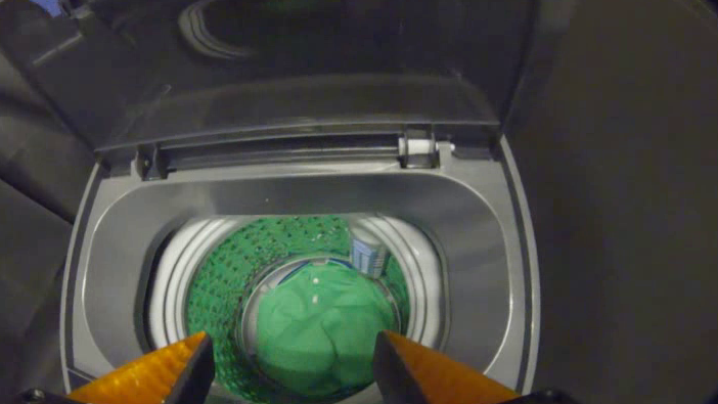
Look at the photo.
**Tell me if the spot at pixel (x=159, y=115) is nearer to the camera than 0.4 metres.**
yes

**Farther one, the spot at pixel (x=27, y=146) or the dark lid seen at (x=272, y=12)?**
the spot at pixel (x=27, y=146)

**What is the depth value of the spot at pixel (x=474, y=203) (m)?**
~0.220 metres

**Is the spot at pixel (x=384, y=257) further back in the scene than the spot at pixel (x=188, y=36)?**
yes

**How far from the camera would you say the spot at pixel (x=346, y=91) is (m)?**
~0.203 metres

**Straight-line distance, the dark lid seen at (x=272, y=12) to the spot at pixel (x=159, y=115) (m)?**
~0.121 metres

**Is the spot at pixel (x=129, y=278) nearer than 0.42 metres to the camera or not?**
yes

